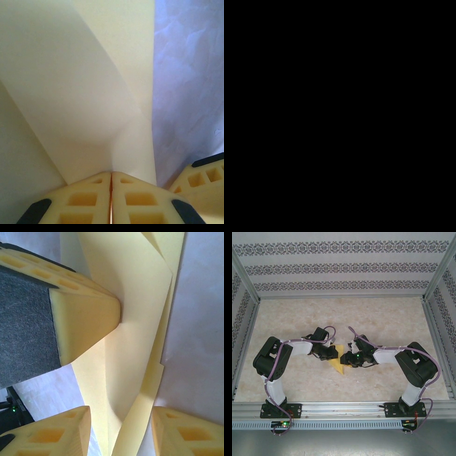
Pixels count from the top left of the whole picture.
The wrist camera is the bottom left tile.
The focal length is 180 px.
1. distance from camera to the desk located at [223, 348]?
0.06 m
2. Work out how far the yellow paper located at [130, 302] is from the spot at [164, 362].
0.03 m
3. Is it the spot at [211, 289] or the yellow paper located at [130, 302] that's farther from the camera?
The yellow paper located at [130, 302]
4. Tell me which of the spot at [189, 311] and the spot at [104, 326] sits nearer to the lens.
The spot at [189, 311]
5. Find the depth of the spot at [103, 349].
0.12 m
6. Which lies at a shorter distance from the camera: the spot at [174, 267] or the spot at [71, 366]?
The spot at [174, 267]
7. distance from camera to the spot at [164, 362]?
0.09 m
